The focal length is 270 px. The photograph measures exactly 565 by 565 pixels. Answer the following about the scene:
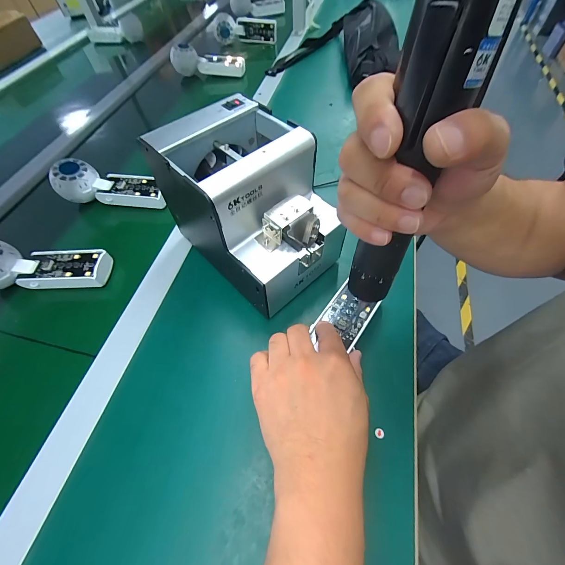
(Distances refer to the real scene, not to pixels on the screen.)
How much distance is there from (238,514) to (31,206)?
0.680 metres

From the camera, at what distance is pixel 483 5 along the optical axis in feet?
0.353

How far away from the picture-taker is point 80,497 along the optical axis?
9.34 inches

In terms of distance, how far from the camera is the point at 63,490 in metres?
0.239

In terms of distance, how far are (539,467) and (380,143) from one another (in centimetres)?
26.4

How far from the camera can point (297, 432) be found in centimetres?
18.4

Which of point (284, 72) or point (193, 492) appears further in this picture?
point (284, 72)

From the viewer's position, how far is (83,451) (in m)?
0.253

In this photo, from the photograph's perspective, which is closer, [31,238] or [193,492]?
[193,492]

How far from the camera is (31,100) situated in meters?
0.782

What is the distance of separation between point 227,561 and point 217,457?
7.0 centimetres

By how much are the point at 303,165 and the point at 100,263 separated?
28.1 cm

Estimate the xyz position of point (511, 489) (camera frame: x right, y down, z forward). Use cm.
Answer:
(18.0, 16.3, 21.6)

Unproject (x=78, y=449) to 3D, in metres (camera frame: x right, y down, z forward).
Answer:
(-0.188, 0.154, 0.254)

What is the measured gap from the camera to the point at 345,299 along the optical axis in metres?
0.302

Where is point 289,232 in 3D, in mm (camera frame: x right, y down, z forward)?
(6, -47, 260)

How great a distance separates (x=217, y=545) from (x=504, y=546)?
0.694 feet

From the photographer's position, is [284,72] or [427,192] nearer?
[427,192]

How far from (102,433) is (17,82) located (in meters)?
0.993

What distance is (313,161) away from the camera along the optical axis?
28.1 centimetres

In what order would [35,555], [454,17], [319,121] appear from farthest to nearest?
[319,121] > [35,555] > [454,17]

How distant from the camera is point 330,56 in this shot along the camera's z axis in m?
0.690

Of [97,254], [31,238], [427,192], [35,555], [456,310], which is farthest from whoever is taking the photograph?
[456,310]
